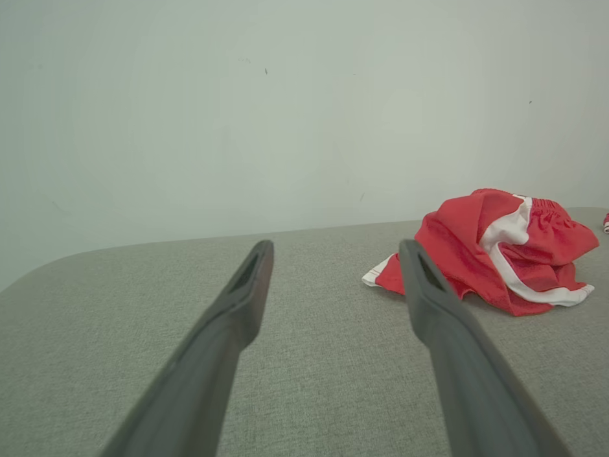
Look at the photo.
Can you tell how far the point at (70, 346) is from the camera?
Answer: 29.1 centimeters
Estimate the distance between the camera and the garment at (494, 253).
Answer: 29.2 centimeters
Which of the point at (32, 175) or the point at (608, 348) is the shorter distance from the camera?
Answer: the point at (608, 348)
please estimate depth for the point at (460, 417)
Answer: 5.9 centimeters
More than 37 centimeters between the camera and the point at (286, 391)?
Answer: no
